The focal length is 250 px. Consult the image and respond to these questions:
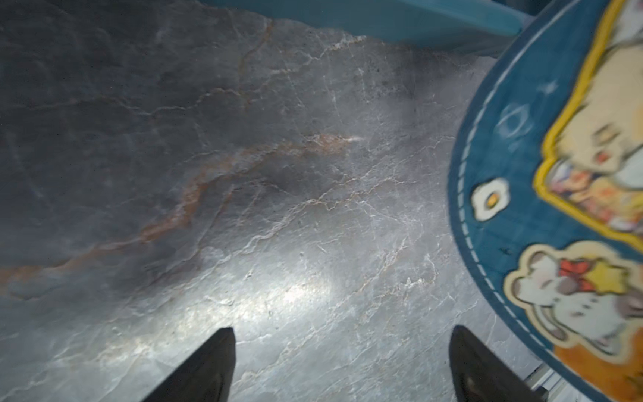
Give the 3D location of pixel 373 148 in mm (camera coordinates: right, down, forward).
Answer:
(34, -32, 161)

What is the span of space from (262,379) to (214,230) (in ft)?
0.288

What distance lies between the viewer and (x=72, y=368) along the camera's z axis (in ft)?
0.351

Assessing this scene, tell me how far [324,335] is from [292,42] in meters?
0.162

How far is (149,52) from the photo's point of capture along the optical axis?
103 mm

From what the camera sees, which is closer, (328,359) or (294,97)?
(294,97)

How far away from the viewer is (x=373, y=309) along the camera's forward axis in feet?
0.592

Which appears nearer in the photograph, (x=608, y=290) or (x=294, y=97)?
(x=608, y=290)

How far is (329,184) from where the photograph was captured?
0.150m

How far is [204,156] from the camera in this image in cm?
11.8

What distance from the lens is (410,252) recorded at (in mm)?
190

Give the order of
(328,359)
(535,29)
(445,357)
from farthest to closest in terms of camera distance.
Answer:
(445,357) > (328,359) > (535,29)

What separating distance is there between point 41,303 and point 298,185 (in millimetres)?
110

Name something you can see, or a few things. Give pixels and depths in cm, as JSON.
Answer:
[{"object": "bench", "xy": [246, 173], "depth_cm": 12.7}]

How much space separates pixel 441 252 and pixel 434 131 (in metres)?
0.093

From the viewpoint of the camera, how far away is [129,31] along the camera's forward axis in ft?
0.327

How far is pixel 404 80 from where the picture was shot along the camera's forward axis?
165mm

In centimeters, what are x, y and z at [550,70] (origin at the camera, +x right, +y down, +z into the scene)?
(7.7, -4.1, 8.0)
